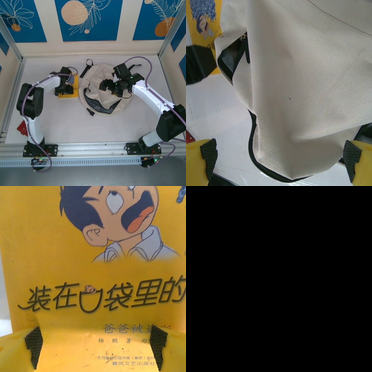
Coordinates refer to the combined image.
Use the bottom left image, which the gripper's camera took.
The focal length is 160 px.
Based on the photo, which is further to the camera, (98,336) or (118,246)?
(98,336)

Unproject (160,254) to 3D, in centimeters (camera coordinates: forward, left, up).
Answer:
(7.7, -3.4, 1.2)

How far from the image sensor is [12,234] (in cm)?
7.3

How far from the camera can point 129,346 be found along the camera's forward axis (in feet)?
0.324

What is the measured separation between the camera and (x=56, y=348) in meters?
0.099

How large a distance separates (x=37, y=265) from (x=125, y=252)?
4.4 centimetres

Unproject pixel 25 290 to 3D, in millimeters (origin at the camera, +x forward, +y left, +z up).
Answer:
(85, 37, -6)

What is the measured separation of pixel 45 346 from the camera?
0.098 m

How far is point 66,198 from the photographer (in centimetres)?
6.8

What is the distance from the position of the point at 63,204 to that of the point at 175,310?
0.083 m

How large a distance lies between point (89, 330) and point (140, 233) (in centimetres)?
6.3

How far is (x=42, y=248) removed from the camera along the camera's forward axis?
0.076m

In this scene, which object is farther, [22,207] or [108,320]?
[108,320]

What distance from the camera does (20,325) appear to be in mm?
92

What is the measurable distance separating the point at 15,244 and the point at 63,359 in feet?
0.255

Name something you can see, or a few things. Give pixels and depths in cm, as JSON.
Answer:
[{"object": "yellow book", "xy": [65, 255], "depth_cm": 7.7}]

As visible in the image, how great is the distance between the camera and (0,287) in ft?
0.298
